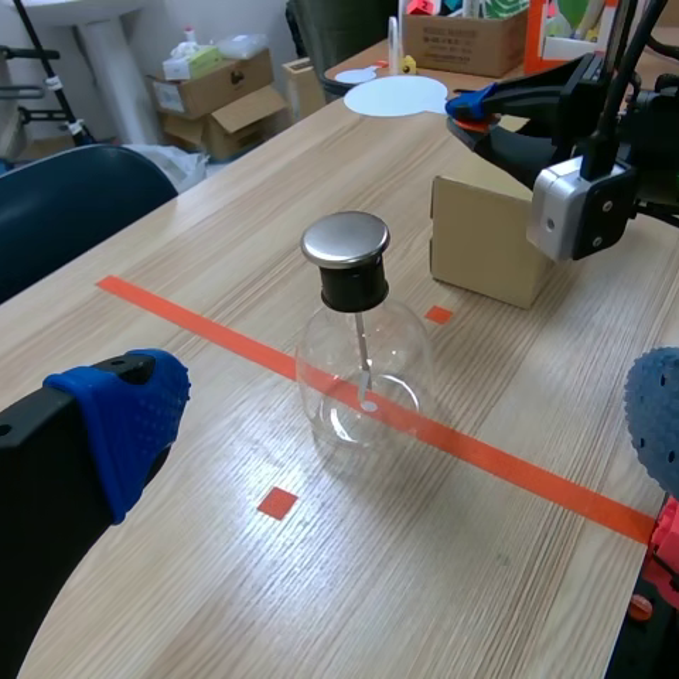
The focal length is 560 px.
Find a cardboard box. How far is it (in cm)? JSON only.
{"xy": [232, 81], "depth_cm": 218.3}
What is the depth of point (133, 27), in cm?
215.4
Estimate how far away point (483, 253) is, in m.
0.47
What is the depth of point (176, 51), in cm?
207.1
